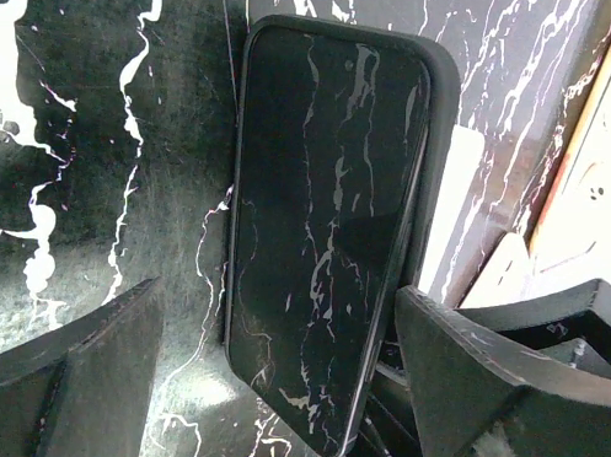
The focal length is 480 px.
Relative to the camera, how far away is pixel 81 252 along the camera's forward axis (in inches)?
5.90

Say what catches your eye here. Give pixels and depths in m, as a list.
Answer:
- phone [323,227]: 0.150 m

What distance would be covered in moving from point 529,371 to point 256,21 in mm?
136

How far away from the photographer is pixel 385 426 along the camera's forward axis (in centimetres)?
17.0

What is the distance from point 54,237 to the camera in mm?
142

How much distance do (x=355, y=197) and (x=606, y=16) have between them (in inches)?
15.13

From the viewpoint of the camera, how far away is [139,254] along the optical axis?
166 mm

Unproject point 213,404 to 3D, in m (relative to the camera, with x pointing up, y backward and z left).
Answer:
(-0.085, -0.229, 0.045)

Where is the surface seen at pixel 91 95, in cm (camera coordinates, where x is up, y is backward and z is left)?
(3.8, -13.4, 6.1)

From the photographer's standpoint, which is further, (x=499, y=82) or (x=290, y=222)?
(x=499, y=82)

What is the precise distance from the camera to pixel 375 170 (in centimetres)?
13.2

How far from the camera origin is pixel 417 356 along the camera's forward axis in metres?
0.129

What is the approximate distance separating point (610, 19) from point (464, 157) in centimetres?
23.4

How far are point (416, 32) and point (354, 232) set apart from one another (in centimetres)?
13.3

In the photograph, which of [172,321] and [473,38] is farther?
[473,38]

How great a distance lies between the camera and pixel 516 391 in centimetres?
7.6

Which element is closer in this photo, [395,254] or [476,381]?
[476,381]

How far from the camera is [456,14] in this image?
246mm
